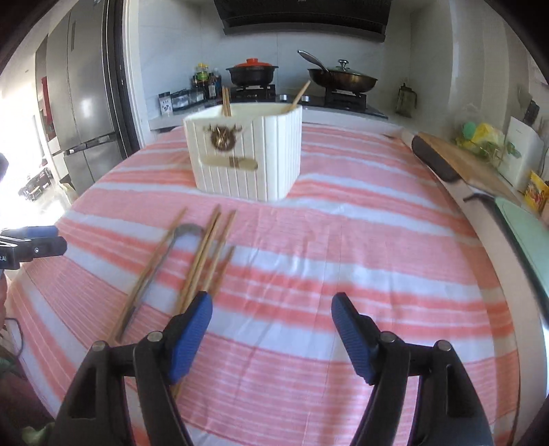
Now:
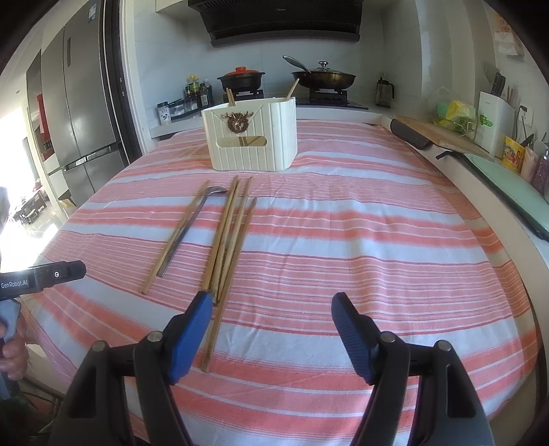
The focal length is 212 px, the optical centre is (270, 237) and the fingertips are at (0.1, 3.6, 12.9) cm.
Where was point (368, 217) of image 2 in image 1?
[370, 295]
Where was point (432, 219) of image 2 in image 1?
[447, 294]
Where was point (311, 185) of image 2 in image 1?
[307, 232]
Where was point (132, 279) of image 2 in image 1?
[93, 335]
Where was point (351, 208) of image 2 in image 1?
[352, 276]
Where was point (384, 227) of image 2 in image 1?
[387, 312]
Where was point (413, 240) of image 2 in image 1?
[418, 332]
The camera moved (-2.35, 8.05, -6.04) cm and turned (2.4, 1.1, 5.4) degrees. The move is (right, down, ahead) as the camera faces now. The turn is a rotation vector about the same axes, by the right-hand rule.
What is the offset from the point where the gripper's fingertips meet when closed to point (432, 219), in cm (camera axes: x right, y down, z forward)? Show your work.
In image 1: (447, 294)
Lens distortion: too large to triangulate
Depth ≈ 23.5 cm
Right of the camera ≈ 22.9 cm
Down from the camera ≈ -2.6 cm
From the fingertips = (right, down, depth) - fingertips = (22.9, -2.6, 23.5) - (0.1, 3.6, 12.9) = (22.8, -6.2, 10.6) cm
If I closed now, would that point be between the fingertips? no
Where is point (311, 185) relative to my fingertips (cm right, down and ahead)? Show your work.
In image 1: (307, 232)
Lens distortion: small
Corrected for the turn = (307, 232) rotated by (-2.4, -1.1, -5.4) degrees = (303, 238)
Disparity in y = 238 - 185 = 53 px
Pixels from centre = 238 - 237 = 1 px
Depth = (focal length · move down - pixels from centre · move ahead) / disparity = (212 · 8.05 - 1 · (-6.04)) / 53 = (1706.6 - (-6.04)) / 53 = 1712.64 / 53 = 32.3 cm
Right of the camera ≈ 6.5 cm
Down from the camera ≈ -8.1 cm
From the fingertips = (right, down, depth) - fingertips = (6.5, -8.1, 32.3) - (0.1, 3.6, 12.9) = (6.4, -11.7, 19.4) cm
If I closed now, would that point be between the fingertips? no
